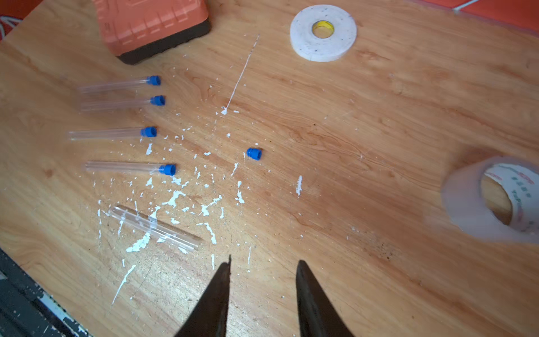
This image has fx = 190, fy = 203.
Determine how far the end effector tips are from the yellow core at pixel [323, 25].
(A) 80.3 cm
(B) 42.7 cm
=> B
Determine how far the end effector tips are from the translucent tape roll at pixel [463, 198].
(A) 15.6 cm
(B) 8.5 cm
(C) 28.5 cm
=> C
Determine how far the end effector tips are from the unplugged bare tube at pixel [154, 229].
(A) 13.5 cm
(B) 24.8 cm
=> B
Determine how far the end effector tips are from the orange ribbed plastic tool case at pixel [152, 26].
(A) 72.4 cm
(B) 41.7 cm
(C) 24.0 cm
=> B
